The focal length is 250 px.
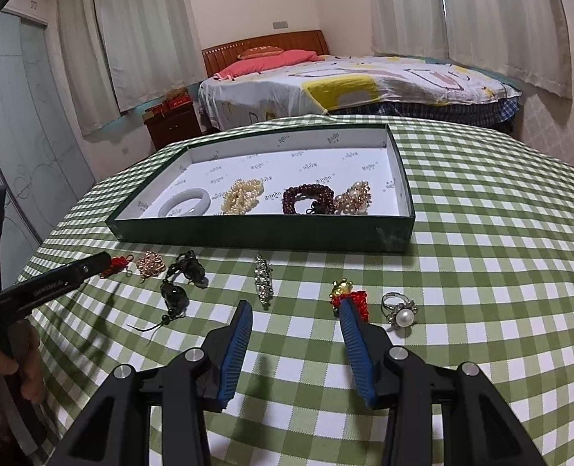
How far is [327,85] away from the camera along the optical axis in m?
0.541

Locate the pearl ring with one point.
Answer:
[401, 312]

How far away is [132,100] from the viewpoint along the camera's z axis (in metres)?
1.773

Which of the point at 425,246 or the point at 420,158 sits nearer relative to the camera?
the point at 425,246

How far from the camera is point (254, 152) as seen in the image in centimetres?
37.6

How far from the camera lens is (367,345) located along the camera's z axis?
0.265ft

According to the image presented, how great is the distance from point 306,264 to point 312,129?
0.225 m

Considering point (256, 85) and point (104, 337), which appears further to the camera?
point (256, 85)

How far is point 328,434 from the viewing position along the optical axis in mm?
95

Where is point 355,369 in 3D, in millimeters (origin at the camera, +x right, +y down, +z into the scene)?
(26, 51, 81)

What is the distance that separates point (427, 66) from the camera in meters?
1.042

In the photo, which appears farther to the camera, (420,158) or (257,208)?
(420,158)

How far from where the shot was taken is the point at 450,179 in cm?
24.0

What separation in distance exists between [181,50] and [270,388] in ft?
8.565

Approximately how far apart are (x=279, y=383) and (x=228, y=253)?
0.122 metres

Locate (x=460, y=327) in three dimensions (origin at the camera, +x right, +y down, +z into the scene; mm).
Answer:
(108, 57, 120)

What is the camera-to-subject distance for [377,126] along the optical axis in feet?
0.996

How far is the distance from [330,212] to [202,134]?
2428mm
